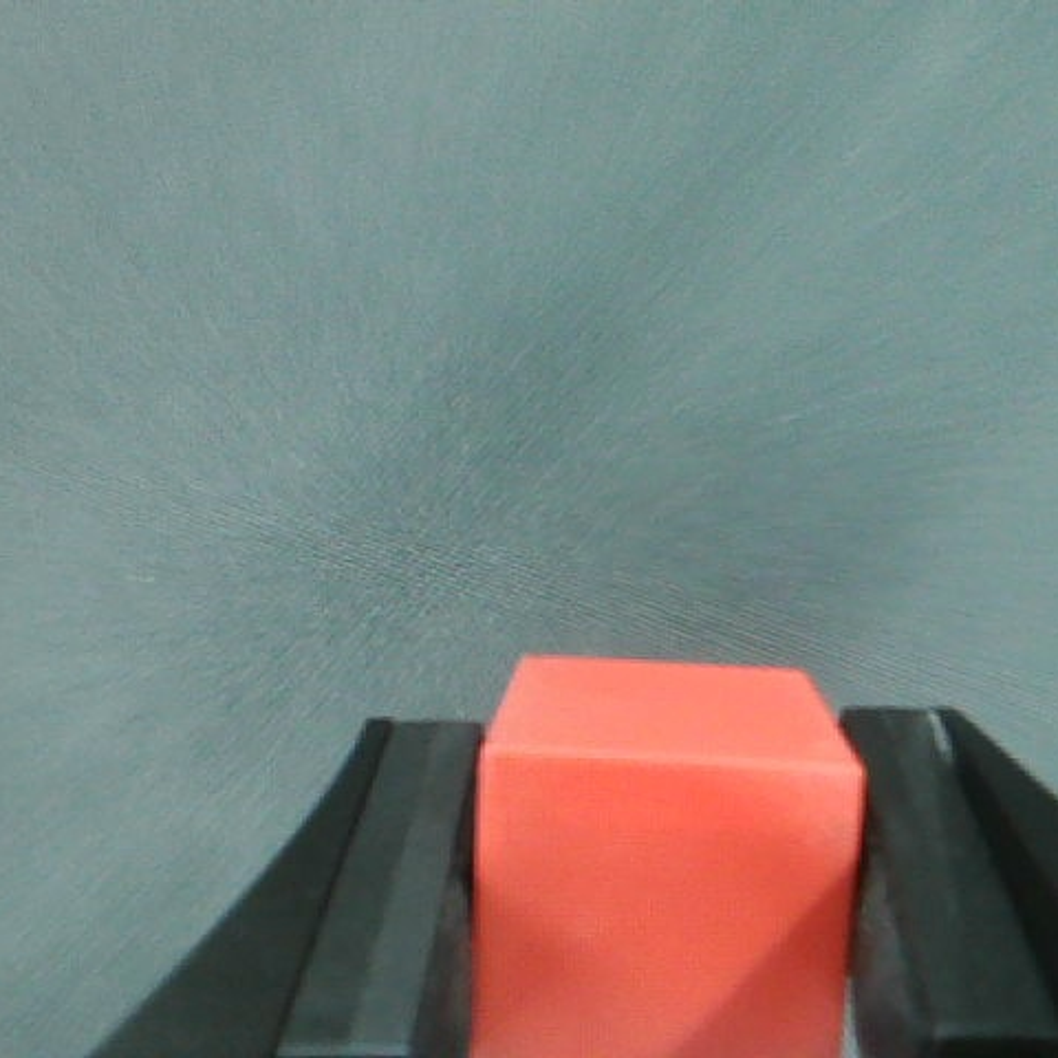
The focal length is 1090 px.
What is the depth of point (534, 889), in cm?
9.8
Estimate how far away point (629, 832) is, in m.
0.10
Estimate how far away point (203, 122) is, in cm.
27.8
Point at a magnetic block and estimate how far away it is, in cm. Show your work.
Location: (671, 810)
Endpoints: (477, 855), (856, 870)
Span in the image = sqrt((856 - 477)^2 + (870 - 855)^2) = 379 px
Actual span: about 3.4 cm
Depth = focal length * actual span / span in the image = 1090 * 3.4 / 379 = 9.8 cm
